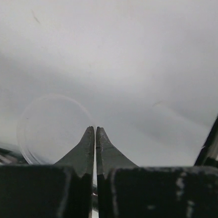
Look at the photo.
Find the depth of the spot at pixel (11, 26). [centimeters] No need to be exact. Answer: Looks like 25 cm.
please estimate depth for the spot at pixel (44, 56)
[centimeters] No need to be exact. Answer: Its depth is about 25 cm.
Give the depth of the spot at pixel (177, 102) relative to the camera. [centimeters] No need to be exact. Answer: Maybe 26 cm.
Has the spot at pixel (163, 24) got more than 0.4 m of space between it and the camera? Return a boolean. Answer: false
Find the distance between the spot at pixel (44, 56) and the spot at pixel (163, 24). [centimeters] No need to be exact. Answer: It comes to 17 cm.
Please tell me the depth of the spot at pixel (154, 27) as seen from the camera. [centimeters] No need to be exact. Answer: That's 27 cm.
